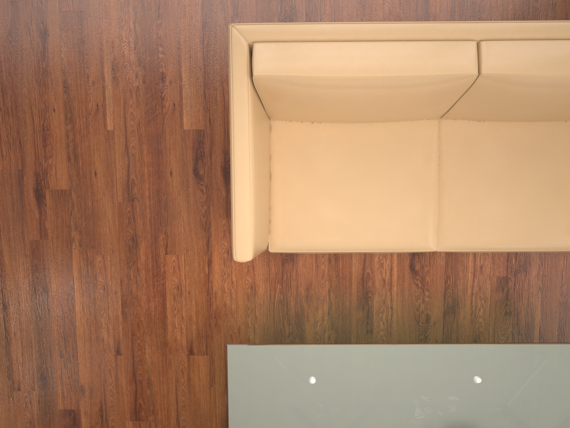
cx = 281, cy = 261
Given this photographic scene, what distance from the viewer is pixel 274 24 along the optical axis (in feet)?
5.75

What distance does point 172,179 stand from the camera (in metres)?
2.60

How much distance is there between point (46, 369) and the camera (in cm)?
272

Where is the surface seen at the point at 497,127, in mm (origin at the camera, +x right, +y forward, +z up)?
(951, 2162, 588)

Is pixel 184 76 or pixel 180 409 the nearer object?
pixel 184 76

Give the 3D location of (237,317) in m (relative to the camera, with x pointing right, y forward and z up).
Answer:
(-0.24, 2.68, -0.30)

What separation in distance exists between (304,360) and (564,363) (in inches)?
44.2

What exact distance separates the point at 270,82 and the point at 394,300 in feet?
4.59

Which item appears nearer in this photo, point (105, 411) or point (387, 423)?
point (387, 423)

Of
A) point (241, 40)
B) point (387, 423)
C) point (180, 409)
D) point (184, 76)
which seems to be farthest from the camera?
point (180, 409)

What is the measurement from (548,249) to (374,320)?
92 cm

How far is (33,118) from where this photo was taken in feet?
8.41

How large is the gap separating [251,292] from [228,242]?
0.30 m

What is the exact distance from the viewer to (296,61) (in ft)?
5.66

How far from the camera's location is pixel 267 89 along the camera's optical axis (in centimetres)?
181

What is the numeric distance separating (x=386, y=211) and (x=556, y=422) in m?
1.18

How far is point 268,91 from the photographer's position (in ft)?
6.00

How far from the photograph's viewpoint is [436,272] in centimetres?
264

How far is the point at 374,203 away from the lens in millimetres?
2180

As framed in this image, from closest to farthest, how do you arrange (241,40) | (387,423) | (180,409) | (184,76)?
1. (241,40)
2. (387,423)
3. (184,76)
4. (180,409)

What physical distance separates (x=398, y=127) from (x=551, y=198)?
749mm

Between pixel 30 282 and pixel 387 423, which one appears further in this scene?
pixel 30 282

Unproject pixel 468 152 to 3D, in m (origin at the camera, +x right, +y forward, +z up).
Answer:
(0.83, 2.17, 0.48)
